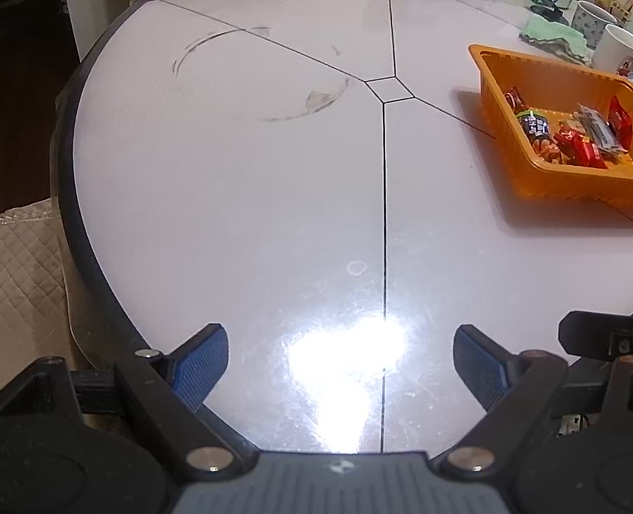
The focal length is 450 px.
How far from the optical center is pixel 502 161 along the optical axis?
1.469ft

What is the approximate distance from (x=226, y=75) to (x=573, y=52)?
55.9cm

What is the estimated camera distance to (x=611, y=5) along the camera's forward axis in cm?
68.6

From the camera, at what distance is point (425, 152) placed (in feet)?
1.454

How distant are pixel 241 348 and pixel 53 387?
0.237 m

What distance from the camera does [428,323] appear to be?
33.7cm

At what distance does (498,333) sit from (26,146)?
1691mm

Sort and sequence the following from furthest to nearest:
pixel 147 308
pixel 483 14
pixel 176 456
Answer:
1. pixel 483 14
2. pixel 147 308
3. pixel 176 456

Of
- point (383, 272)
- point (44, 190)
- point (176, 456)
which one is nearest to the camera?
point (176, 456)

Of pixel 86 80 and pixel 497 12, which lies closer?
pixel 86 80

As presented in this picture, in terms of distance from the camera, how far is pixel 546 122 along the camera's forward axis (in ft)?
1.513

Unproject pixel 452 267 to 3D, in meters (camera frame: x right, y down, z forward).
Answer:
(0.115, 0.010, 0.367)

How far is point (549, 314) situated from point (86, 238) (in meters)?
0.405

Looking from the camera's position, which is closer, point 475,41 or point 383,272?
point 383,272

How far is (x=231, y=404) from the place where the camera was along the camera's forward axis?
290mm

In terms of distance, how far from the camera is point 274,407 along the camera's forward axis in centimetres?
29.3

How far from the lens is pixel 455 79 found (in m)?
0.530

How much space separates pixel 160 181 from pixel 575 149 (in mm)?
442

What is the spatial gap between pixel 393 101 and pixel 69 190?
364mm

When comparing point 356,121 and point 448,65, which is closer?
point 356,121

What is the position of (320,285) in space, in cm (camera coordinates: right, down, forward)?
(0.3, 2.2, 34.8)

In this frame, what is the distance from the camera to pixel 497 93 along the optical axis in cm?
40.5

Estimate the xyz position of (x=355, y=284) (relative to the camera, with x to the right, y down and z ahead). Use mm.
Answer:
(30, 22, 350)
